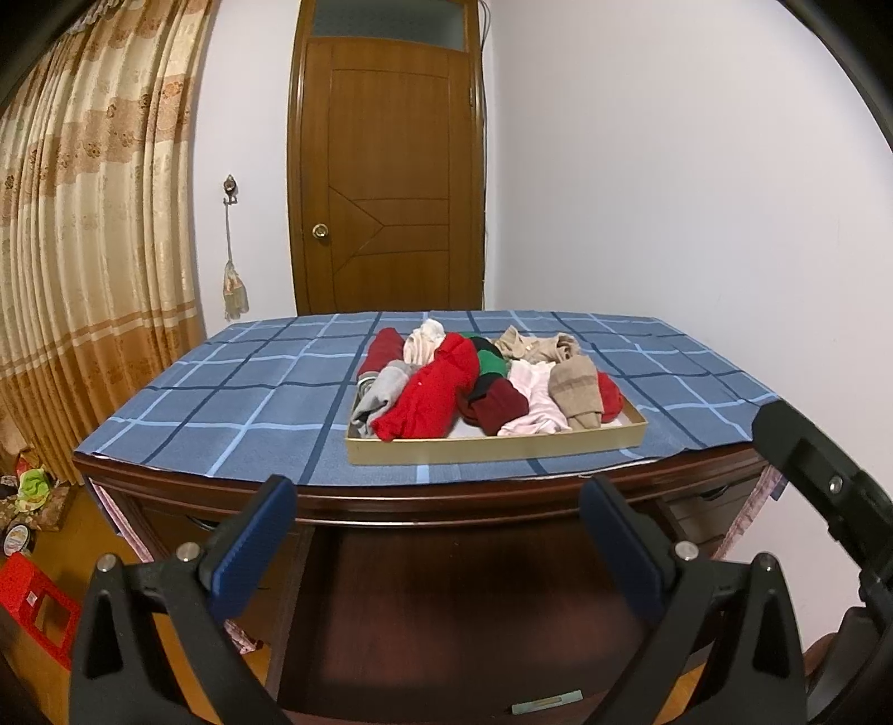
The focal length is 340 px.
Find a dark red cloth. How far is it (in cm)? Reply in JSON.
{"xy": [423, 411], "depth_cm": 31.9}
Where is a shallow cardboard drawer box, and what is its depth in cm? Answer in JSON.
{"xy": [364, 452], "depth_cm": 30.1}
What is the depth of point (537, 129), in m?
1.086
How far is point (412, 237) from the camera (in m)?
1.431
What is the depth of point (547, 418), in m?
0.307
